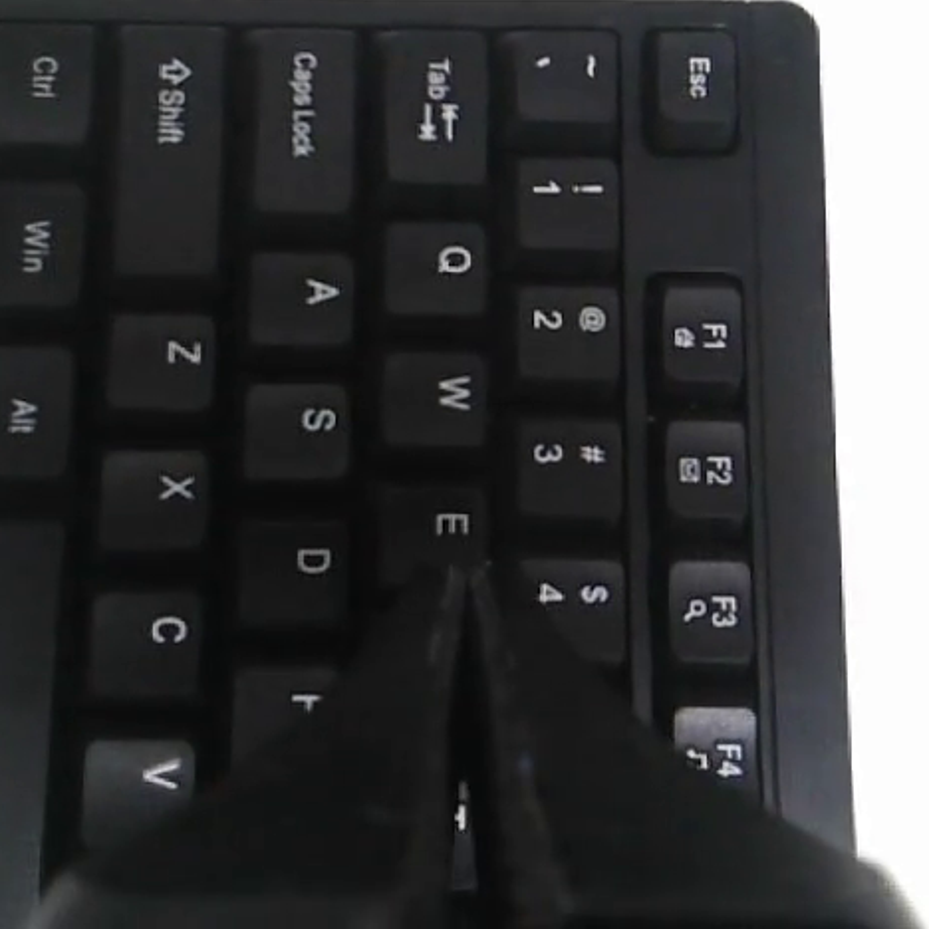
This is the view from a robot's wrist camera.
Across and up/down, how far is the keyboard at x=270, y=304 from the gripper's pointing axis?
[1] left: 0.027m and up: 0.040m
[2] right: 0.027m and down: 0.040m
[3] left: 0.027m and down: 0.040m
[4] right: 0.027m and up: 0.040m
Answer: 1
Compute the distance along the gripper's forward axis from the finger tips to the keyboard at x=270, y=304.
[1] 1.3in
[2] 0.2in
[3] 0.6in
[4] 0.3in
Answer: 1
